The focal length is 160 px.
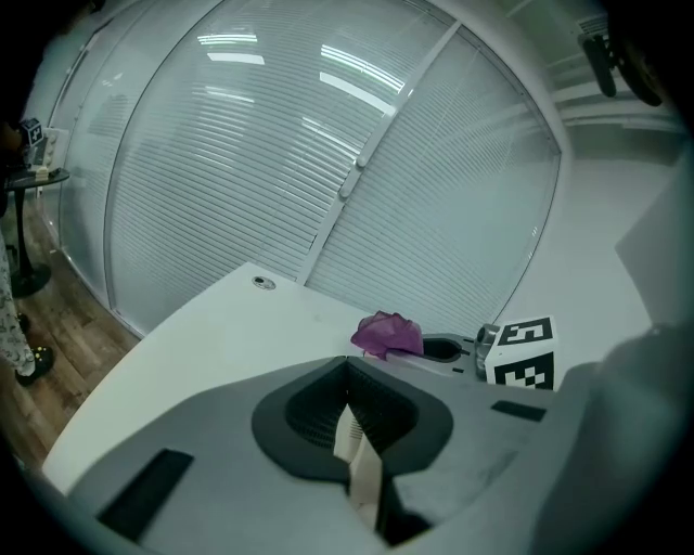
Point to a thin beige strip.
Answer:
[357, 454]

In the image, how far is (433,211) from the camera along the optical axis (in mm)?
547

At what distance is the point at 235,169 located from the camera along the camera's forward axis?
40.3 centimetres

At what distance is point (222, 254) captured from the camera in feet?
1.597

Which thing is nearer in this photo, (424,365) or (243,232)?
(424,365)

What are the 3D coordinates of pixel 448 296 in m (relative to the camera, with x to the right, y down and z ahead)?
(0.452, 0.094, 0.685)

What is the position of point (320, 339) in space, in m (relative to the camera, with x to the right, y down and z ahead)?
(-0.067, 0.144, 0.352)

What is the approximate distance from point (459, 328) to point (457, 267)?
14.75 inches

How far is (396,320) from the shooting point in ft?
0.710

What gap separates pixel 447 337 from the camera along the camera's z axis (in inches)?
8.04

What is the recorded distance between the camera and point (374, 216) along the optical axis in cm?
53.1

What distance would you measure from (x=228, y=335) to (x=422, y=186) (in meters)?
0.684

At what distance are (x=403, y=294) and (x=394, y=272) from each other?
11.0cm

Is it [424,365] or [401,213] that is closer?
[424,365]

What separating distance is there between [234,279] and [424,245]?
2.088 feet

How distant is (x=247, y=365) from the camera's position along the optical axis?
0.206m

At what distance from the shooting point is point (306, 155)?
425 mm

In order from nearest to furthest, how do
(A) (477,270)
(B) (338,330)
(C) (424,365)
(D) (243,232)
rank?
(C) (424,365), (B) (338,330), (D) (243,232), (A) (477,270)

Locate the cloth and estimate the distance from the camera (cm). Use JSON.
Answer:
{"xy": [386, 334], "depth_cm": 20.6}
